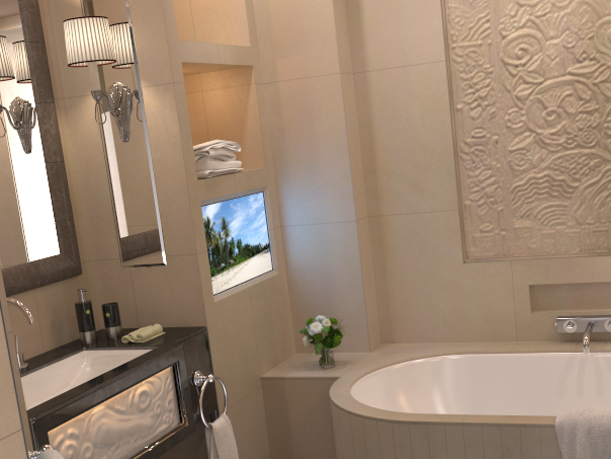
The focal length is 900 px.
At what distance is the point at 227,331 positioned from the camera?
11.8 ft

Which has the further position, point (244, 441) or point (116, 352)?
point (244, 441)

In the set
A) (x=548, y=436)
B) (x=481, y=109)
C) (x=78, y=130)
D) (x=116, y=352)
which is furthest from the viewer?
(x=481, y=109)

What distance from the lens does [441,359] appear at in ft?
12.7

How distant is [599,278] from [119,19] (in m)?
2.18

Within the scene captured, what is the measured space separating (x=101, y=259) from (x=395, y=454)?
1.41 m

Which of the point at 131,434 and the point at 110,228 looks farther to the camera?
the point at 110,228

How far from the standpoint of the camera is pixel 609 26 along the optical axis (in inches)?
143

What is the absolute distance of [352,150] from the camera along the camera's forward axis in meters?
3.98

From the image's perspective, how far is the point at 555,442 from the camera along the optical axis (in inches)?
112

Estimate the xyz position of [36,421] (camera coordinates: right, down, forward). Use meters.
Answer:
(-0.75, 0.53, 2.48)

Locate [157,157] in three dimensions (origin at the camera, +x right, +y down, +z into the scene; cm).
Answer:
(-56, -27, 344)

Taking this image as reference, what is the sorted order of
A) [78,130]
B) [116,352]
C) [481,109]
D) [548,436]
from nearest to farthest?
1. [548,436]
2. [116,352]
3. [78,130]
4. [481,109]

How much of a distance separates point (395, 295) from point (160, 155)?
131 centimetres

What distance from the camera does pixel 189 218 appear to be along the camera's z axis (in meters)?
3.42

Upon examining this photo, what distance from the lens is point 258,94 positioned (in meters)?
4.01

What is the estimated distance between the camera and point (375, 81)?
4.01 m

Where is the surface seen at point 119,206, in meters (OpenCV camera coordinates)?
(-0.72, -0.09, 3.53)

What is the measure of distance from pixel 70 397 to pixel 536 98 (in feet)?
7.41

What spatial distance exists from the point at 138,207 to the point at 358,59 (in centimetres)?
122

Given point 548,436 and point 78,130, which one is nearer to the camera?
point 548,436

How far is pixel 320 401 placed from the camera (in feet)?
12.3

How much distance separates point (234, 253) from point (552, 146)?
1410 mm
